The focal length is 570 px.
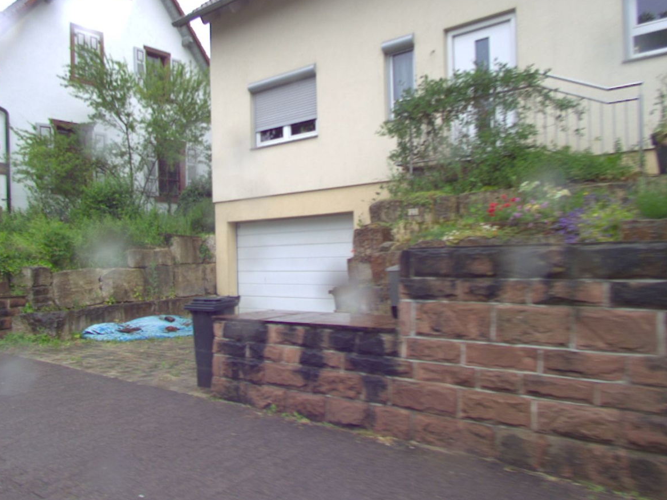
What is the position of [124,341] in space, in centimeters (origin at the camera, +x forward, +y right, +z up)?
(924, -353, -152)

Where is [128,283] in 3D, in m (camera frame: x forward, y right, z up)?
(10.78, -4.04, -0.63)

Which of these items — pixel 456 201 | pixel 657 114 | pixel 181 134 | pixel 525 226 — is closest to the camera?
pixel 525 226

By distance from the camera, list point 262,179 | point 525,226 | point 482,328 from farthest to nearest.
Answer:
point 262,179
point 525,226
point 482,328

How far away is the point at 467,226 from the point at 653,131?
306 centimetres

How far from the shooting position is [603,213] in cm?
586

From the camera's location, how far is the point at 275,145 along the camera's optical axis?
37.3 feet

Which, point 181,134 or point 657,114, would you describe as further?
point 181,134

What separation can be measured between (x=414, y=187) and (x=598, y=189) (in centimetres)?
274

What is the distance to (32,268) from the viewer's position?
9.36 m

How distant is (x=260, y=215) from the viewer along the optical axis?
11.6 metres

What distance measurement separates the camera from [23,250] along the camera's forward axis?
966 cm

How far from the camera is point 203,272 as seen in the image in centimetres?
1222

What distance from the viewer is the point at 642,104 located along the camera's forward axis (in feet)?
26.0

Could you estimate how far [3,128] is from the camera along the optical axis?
13960 mm

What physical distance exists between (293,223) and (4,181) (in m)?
8.31

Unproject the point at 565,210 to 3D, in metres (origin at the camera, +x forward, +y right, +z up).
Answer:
(6.06, 2.26, 0.38)

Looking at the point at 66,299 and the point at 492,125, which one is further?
the point at 66,299

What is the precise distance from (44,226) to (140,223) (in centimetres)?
199

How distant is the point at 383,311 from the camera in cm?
704

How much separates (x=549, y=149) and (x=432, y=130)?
151 cm

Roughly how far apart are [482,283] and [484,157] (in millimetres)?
3861

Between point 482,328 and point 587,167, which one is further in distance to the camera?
point 587,167
